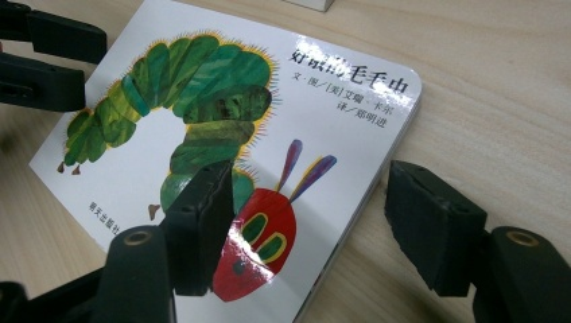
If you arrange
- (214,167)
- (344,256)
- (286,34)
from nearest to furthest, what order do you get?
1. (214,167)
2. (344,256)
3. (286,34)

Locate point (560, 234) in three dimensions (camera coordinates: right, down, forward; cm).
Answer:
(8.6, 2.3, 9.1)

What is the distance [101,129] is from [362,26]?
15.0 centimetres

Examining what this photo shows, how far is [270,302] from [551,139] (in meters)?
0.11

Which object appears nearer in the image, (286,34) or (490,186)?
(490,186)

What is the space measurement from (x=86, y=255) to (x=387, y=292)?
15.6cm

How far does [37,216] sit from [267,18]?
190 mm

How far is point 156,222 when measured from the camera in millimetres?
117

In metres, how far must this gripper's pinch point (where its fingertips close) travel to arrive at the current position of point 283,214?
0.02

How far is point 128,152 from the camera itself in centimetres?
14.9

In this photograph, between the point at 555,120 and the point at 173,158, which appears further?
the point at 173,158

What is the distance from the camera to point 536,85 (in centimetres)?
10.6

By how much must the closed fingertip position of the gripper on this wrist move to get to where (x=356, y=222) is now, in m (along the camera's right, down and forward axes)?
(0.019, 0.017, 0.001)

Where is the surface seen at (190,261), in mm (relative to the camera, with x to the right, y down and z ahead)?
(-23, 24, 70)

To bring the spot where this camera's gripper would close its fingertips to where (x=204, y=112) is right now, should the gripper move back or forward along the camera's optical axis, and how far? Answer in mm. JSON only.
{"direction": "forward", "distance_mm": 27}

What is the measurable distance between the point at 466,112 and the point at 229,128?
97mm

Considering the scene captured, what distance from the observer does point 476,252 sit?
0.07m

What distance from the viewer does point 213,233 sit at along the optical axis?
0.08 meters

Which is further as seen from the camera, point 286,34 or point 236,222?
point 286,34

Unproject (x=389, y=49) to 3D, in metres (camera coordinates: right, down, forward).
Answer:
(0.048, -0.051, 0.132)

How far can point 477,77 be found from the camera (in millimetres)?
115

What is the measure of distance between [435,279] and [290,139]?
2.78 inches

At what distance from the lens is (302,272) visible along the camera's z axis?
0.10m

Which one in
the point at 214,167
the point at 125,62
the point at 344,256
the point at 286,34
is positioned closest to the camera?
the point at 214,167

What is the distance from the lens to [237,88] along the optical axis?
0.14 metres

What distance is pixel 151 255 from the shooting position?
0.06 metres

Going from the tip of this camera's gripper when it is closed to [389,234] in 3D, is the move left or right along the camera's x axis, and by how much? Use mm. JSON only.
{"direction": "right", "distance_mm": 30}
